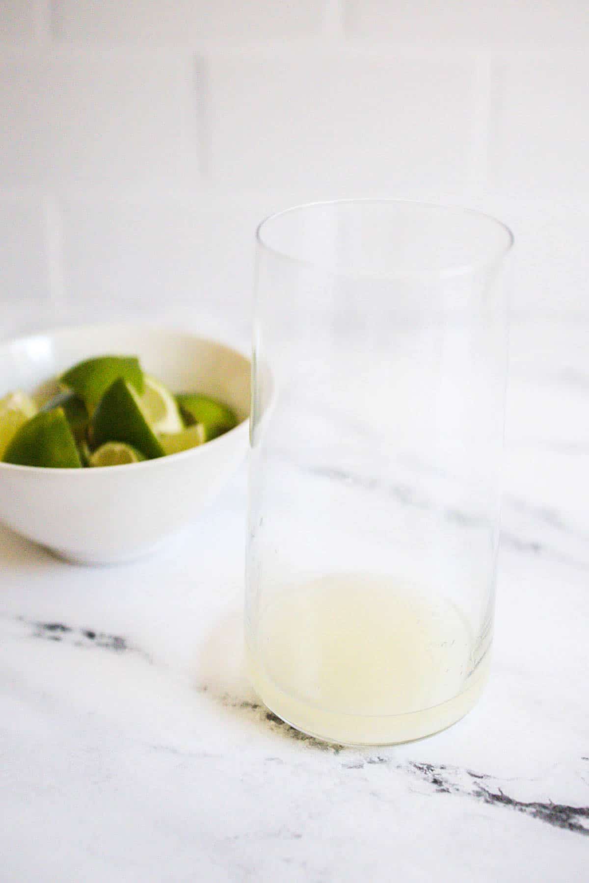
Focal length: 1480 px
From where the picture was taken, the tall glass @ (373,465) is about 44.4 centimetres away.
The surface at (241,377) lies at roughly 58.8 centimetres from the camera.
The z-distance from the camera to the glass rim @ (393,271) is 41.1 centimetres.
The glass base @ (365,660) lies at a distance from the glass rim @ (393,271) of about 12.0 centimetres.
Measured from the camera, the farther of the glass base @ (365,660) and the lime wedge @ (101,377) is the lime wedge.
